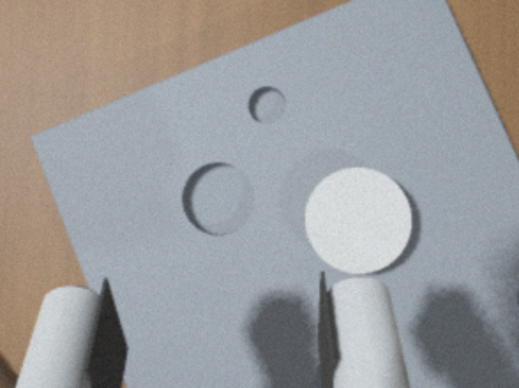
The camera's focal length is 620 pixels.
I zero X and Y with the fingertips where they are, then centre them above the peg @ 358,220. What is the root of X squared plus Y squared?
37 mm
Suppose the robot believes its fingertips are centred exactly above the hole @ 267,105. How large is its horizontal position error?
50 mm
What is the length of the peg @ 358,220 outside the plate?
11 mm
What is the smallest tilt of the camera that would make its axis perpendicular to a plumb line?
88 deg
